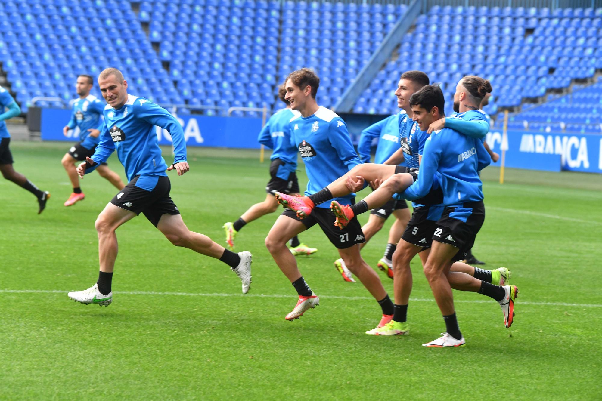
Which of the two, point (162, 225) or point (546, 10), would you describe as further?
point (546, 10)

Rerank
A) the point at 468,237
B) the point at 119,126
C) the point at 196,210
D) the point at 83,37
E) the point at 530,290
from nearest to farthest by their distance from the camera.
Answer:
the point at 468,237, the point at 119,126, the point at 530,290, the point at 196,210, the point at 83,37

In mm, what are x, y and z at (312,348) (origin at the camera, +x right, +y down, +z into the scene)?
(80, 996, 9953)

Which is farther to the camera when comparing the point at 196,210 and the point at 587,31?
the point at 587,31

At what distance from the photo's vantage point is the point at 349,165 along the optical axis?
433 inches

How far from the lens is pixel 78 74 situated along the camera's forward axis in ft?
183

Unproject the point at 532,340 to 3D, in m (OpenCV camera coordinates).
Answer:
(1.68, 1.02, 10.73)

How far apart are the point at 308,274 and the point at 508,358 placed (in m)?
5.76

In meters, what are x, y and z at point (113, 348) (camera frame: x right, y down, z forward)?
(-1.21, 0.96, 9.55)

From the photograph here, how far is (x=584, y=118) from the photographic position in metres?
50.3

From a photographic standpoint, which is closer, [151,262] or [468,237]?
[468,237]

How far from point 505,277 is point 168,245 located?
707cm

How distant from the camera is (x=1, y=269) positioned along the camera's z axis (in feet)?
46.3

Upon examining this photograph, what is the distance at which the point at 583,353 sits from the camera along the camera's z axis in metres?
10.1

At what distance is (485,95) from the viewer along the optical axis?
11.6 m

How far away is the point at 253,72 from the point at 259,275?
1808 inches

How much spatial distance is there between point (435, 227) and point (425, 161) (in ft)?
3.17

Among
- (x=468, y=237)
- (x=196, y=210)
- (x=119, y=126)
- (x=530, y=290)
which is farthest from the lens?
(x=196, y=210)

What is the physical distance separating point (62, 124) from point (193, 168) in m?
8.59

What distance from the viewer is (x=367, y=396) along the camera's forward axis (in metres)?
8.14

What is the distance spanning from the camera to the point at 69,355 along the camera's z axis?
361 inches

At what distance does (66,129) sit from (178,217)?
12043mm

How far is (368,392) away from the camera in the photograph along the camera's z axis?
825 cm
